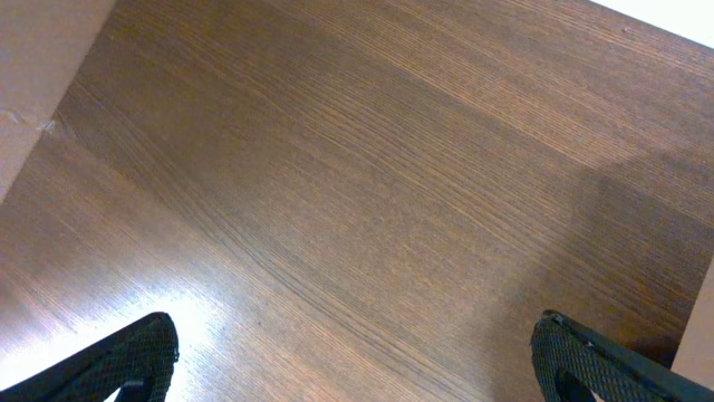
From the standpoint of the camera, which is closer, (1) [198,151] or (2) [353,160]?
(2) [353,160]

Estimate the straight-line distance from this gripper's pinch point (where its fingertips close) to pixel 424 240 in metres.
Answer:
0.287

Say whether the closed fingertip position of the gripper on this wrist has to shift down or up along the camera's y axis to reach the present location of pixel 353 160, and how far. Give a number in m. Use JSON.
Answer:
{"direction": "up", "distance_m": 0.079}

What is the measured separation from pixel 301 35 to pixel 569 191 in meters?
0.339

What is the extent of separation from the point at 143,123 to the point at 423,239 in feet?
1.247

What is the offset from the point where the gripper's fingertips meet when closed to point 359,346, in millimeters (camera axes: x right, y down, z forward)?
(3, 117, 282)

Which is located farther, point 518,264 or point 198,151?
point 198,151

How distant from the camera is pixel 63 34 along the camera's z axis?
1.511 feet

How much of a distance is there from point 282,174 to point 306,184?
0.031 meters

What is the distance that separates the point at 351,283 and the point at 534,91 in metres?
0.273

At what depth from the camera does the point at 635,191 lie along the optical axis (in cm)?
33.8

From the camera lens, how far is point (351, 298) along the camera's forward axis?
15.10 inches

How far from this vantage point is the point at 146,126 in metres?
0.460

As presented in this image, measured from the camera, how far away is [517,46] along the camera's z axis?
37.3cm

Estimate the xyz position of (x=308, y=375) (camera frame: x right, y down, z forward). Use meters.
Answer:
(-0.053, 0.185, 0.385)

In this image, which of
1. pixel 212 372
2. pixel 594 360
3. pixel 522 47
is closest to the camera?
pixel 594 360

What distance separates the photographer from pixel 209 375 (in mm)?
409

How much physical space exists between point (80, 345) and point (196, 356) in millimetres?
165

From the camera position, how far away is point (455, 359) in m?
0.357

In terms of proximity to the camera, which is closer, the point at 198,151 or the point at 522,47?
the point at 522,47

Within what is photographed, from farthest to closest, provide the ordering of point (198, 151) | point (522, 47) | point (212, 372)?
point (198, 151) → point (212, 372) → point (522, 47)

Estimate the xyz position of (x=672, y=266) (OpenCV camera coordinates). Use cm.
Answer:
(28.6, 5.8, 32.6)

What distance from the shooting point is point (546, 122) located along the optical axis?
360 millimetres

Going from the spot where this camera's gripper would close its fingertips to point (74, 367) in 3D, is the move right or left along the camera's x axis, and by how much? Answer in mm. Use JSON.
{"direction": "left", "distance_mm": 51}

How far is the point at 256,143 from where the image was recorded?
42.5 centimetres

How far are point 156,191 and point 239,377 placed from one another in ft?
0.801

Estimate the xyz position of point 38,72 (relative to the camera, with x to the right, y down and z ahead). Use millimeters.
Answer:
(-408, -166, 458)
